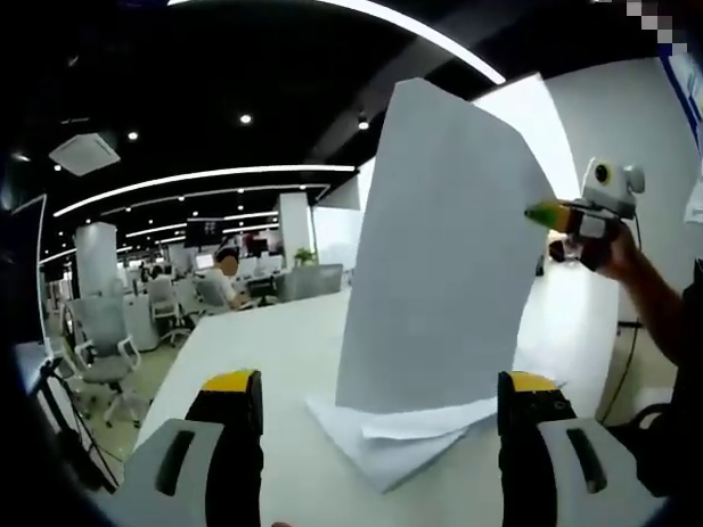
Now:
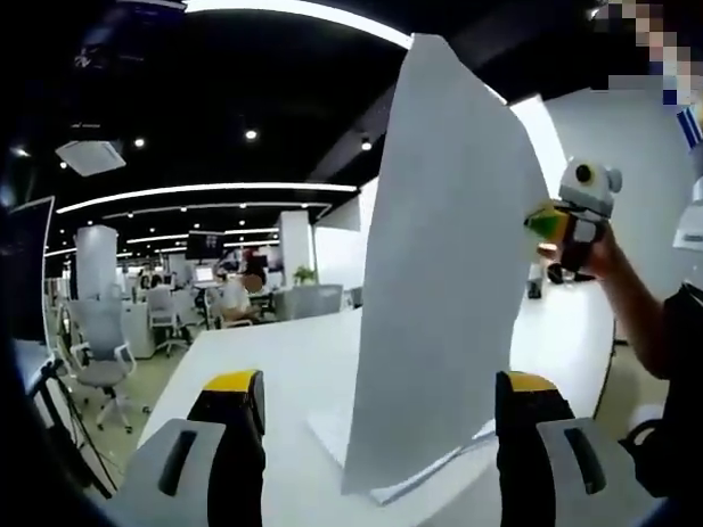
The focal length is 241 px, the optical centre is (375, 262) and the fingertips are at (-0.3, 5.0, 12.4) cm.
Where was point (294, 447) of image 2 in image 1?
[293, 427]
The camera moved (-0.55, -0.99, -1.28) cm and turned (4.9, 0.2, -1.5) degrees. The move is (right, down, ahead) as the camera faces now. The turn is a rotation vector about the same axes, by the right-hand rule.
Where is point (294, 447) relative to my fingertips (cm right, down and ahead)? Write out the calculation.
Same point in image 1: (293, 427)
Lens distortion: too large to triangulate
Depth by eye: about 24.4 cm
Right of the camera: about -11.2 cm
Down from the camera: about 25.5 cm
From the fingertips = (right, down, depth) - fingertips = (-11.2, 25.5, 24.4) - (-0.3, 5.0, 12.4) = (-10.9, 20.5, 12.0) cm
Would closing now pinch that exact spot? no
